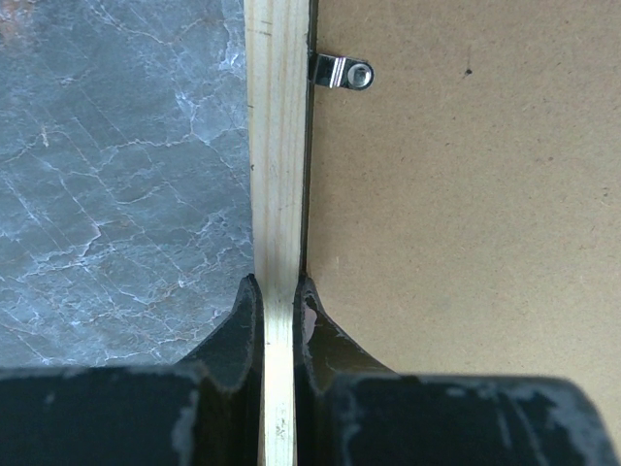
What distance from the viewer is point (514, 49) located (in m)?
0.109

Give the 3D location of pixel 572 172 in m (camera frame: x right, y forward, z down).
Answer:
(0.077, 0.128, -0.018)

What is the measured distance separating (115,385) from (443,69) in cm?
11.0

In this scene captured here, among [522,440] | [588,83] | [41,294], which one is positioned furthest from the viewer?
[41,294]

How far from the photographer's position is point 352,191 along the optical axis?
13.6 centimetres

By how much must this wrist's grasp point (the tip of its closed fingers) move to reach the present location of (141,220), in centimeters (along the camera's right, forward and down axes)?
(-5.2, 0.3, -2.4)

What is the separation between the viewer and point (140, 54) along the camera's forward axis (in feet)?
0.389

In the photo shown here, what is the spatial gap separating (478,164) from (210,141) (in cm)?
8.3

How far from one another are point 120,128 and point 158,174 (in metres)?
0.019

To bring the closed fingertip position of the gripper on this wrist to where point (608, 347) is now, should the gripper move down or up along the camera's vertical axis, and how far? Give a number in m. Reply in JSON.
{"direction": "down", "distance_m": 0.026}

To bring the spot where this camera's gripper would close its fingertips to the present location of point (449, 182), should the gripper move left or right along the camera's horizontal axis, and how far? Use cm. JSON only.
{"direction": "right", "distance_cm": 5.3}

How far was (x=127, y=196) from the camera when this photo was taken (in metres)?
0.146

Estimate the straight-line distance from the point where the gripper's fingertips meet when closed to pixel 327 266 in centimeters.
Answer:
1.9

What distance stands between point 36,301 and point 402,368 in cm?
16.5

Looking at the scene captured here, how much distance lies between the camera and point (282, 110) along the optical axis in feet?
0.366

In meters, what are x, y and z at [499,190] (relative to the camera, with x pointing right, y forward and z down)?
(0.058, 0.133, -0.013)

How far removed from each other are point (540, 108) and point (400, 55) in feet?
0.137

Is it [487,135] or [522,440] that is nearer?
[522,440]

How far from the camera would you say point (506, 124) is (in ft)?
0.396

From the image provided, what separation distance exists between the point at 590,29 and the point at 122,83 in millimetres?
127

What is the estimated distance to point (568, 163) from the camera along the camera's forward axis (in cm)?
12.6

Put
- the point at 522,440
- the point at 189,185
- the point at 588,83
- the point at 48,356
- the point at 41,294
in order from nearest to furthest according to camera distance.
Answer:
the point at 522,440
the point at 588,83
the point at 189,185
the point at 41,294
the point at 48,356

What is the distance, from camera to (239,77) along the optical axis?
12.1 cm

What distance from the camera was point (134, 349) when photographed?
194 millimetres

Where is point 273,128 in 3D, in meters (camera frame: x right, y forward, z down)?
(-0.010, 0.113, -0.028)

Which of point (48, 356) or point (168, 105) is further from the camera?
point (48, 356)
